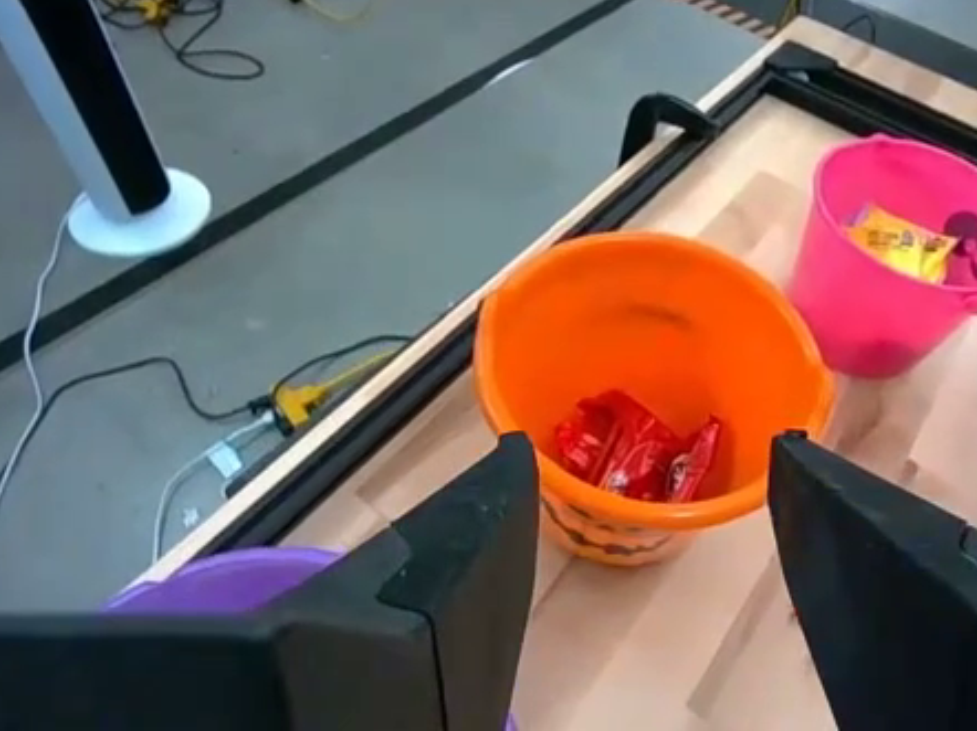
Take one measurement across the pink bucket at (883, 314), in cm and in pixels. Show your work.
Real size ≈ 14.5 cm
Opposite edges: (832, 153), (954, 329)
Size in pixels = √((954 - 832)² + (329 - 153)²) = 214 px
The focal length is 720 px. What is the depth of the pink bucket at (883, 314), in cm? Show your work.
Distance = focal length · real size / size in pixels = 720 · 14.5 / 214 = 48.8 cm
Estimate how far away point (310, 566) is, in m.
0.263
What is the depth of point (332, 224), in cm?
170.5
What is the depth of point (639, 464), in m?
0.402
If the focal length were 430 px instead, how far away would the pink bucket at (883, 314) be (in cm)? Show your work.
Distance = focal length · real size / size in pixels = 430 · 14.5 / 214 = 29.1 cm
